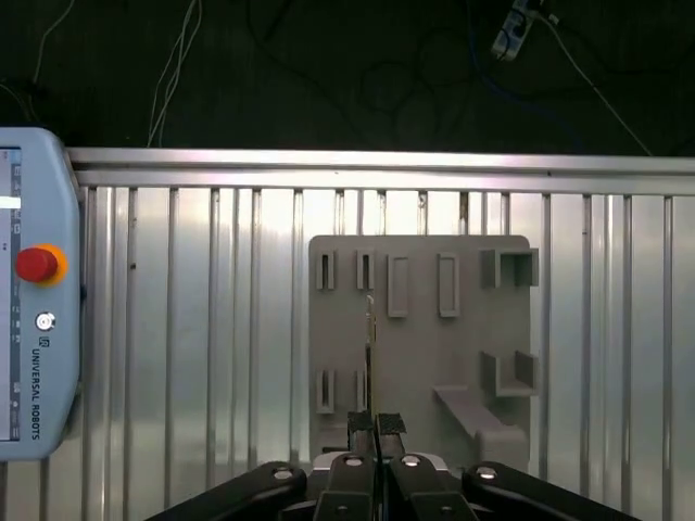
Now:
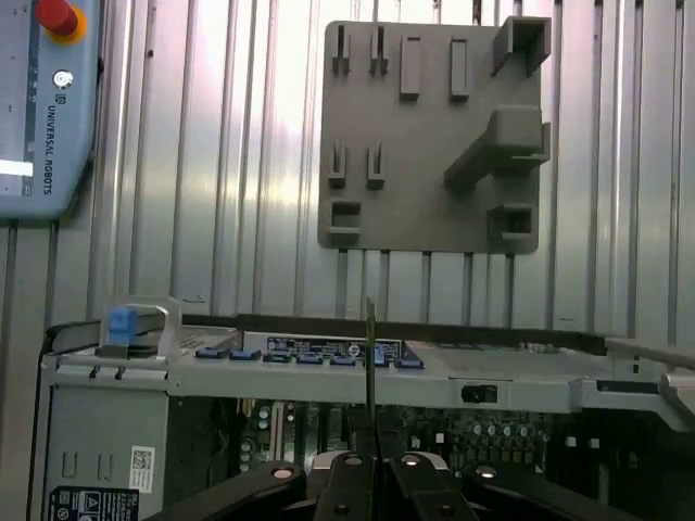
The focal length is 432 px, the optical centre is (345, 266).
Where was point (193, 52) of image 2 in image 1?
[176, 269]
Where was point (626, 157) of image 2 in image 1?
[617, 362]
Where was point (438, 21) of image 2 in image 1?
[424, 226]
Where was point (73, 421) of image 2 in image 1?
out of view
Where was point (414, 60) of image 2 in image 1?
[401, 279]
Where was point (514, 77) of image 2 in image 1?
[503, 288]
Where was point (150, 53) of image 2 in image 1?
[132, 267]
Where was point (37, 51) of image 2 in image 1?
[18, 289]
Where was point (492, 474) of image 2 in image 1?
on the gripper
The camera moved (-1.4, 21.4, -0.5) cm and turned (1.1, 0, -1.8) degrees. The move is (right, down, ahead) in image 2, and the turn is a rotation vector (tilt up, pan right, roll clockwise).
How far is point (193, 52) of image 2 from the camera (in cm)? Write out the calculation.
In image 1: (176, 269)
Lens distortion: small
With the camera's turn undone = (176, 269) rotated by (-1.1, 0, 1.8) degrees = (176, 272)
Parallax in y = 272 - 52 = 220 px
Pixels from centre = 272 - 266 = 6 px
Depth = (focal length × move down - pixels from centre × move ahead) / parallax = (432 × 21.4 - 6 × (-0.5)) / 220 = (9244.8 - (-3)) / 220 = 9247.8 / 220 = 42.0 cm
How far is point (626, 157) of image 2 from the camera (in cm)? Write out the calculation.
In image 1: (617, 362)
Lens distortion: small
With the camera's turn undone = (617, 362) rotated by (-1.1, 0, 1.8) degrees = (615, 379)
Parallax in y = 379 - 157 = 222 px
Pixels from centre = 379 - 266 = 113 px
Depth = (focal length × move down - pixels from centre × move ahead) / parallax = (432 × 21.4 - 113 × (-0.5)) / 222 = (9244.8 - (-56.5)) / 222 = 9301.3 / 222 = 41.9 cm
